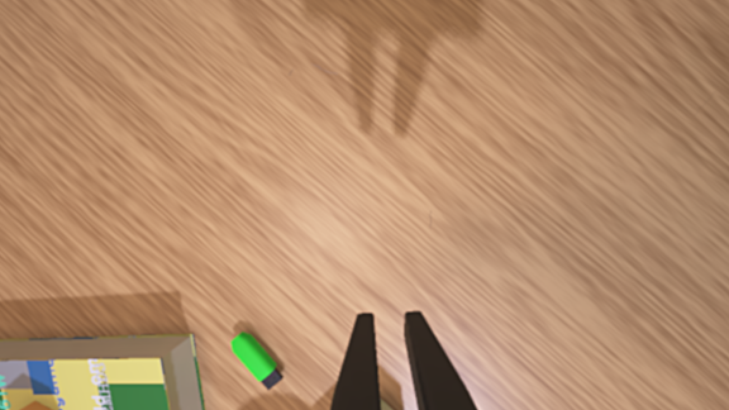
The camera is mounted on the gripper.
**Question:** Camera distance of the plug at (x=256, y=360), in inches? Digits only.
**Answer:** 9.1

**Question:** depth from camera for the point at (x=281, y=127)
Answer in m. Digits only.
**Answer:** 0.220

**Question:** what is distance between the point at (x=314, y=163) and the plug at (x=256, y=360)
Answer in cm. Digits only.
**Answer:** 13.9

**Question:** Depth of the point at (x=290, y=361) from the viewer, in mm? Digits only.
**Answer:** 239

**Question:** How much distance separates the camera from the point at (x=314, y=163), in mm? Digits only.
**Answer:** 219

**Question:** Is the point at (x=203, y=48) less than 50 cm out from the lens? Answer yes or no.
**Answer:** yes

